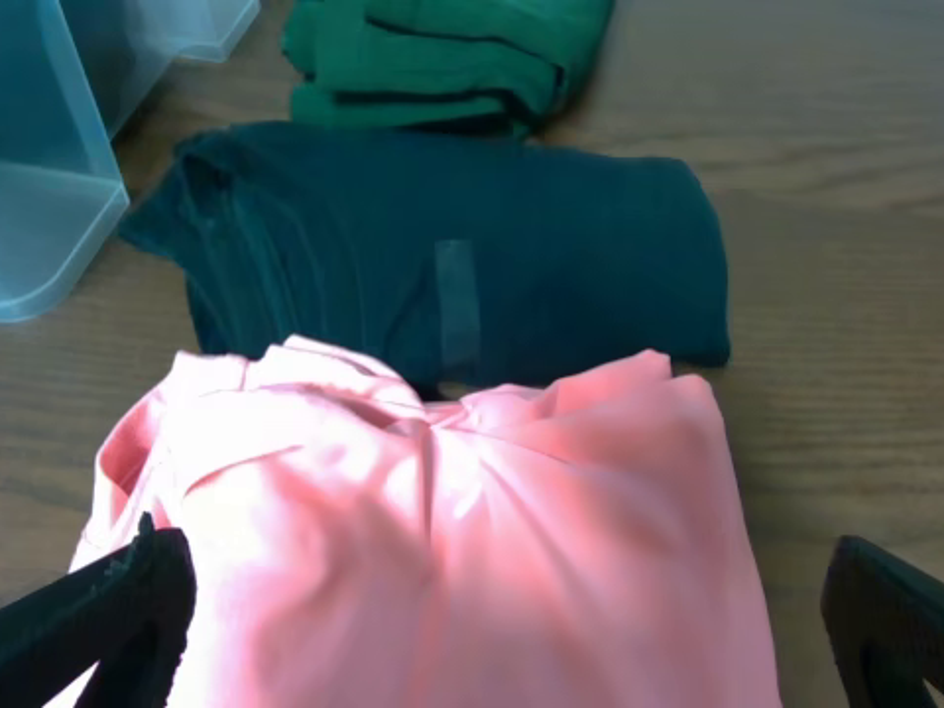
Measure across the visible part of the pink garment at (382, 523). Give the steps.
Real size ~ 18.3 cm
Edge pixels: (89, 523), (742, 523)
Size in the image = 742 - 89 = 653 px
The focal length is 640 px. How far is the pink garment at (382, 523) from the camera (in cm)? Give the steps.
Distance from the camera = focal length * real size / size in the image = 640 * 18.3 / 653 = 17.9 cm
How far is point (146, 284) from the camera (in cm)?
24.2
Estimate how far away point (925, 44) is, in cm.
39.5
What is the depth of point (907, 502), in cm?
21.7
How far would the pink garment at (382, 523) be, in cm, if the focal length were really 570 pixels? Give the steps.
Distance from the camera = focal length * real size / size in the image = 570 * 18.3 / 653 = 16.0 cm
